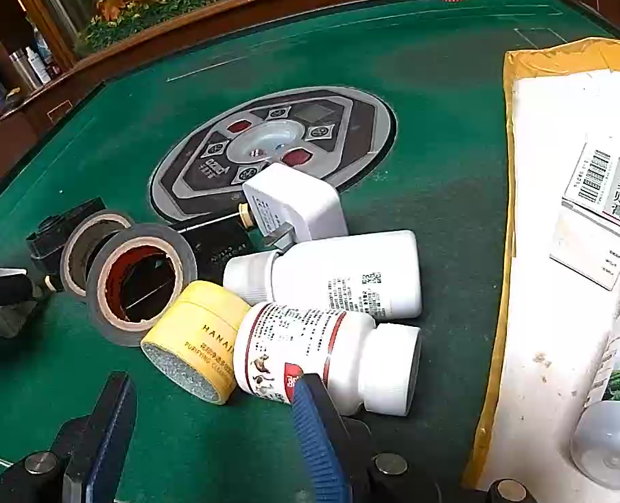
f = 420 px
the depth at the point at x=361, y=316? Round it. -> Approx. 14 centimetres
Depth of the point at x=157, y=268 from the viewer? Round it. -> Approx. 20 centimetres
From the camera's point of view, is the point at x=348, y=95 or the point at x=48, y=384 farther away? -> The point at x=348, y=95
